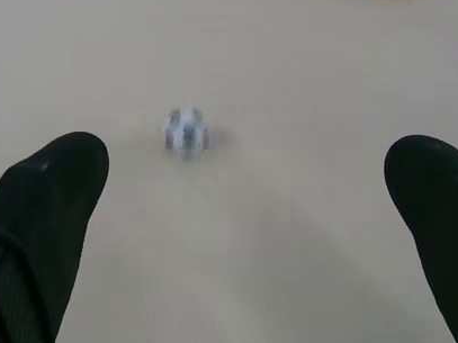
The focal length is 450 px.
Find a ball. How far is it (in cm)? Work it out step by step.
Pixel: (185, 128)
Edge pixels: (164, 132), (207, 132)
Apparent size = 207 - 164 = 43 px
Physical size: about 2.3 cm
Distance from the camera = focal length * physical size / apparent size = 450 * 2.3 / 43 = 24.1 cm
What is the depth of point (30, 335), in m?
0.068
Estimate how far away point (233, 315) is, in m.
0.149
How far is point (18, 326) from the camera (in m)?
0.064
